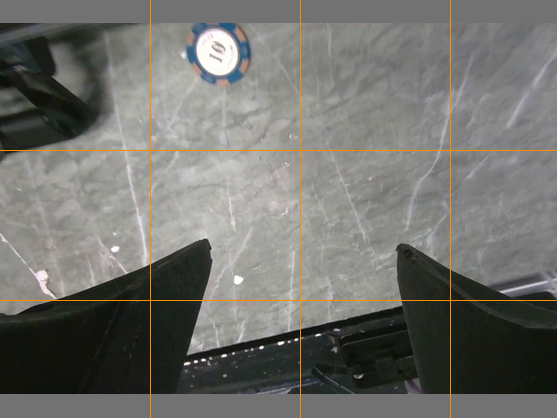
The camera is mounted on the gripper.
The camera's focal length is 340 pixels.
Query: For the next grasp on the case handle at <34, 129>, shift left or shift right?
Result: left
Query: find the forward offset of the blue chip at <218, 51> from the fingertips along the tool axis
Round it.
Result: around 5 inches
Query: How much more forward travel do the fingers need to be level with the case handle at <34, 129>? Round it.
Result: around 4 inches
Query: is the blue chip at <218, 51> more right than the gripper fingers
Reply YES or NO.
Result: NO
